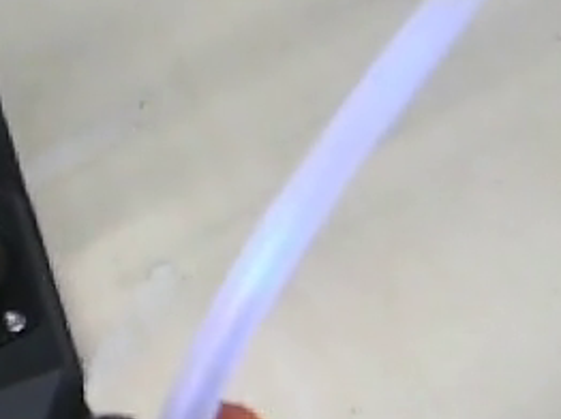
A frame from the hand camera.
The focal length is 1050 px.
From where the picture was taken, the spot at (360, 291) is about 0.430 meters away.
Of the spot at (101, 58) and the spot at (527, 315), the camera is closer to the spot at (527, 315).
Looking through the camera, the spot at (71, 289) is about 0.486 meters away.
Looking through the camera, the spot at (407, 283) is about 0.426 meters away.
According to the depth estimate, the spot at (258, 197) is 0.475 meters from the camera.
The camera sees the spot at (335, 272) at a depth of 0.440 meters.
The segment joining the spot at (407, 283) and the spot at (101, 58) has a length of 0.232 meters.
